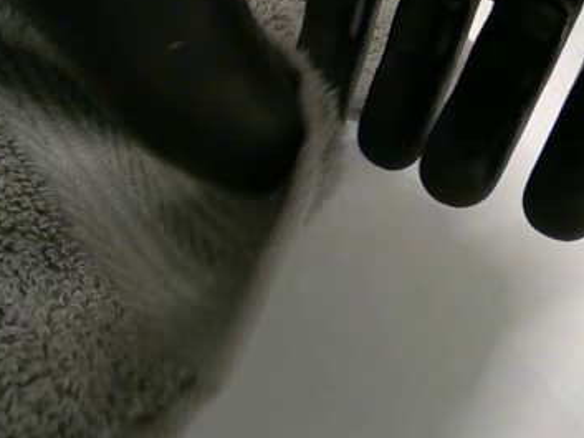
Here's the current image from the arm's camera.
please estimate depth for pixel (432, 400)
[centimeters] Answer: 13.6 cm
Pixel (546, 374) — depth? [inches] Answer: 5.9 in
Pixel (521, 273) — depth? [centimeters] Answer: 17.2 cm
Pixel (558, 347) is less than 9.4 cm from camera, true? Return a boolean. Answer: false
